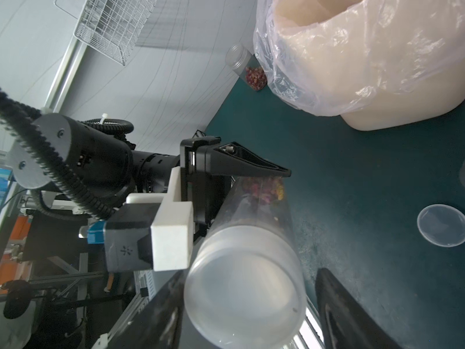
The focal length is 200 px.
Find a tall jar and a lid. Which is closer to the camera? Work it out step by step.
Tall jar: pixel (241, 60), depth ≈ 52.8 cm
Lid: pixel (444, 227), depth ≈ 28.3 cm
Comparison: 28.3 < 52.8
Answer: lid
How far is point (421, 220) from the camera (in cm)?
30.0
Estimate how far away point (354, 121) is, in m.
0.33
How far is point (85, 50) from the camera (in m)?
0.47
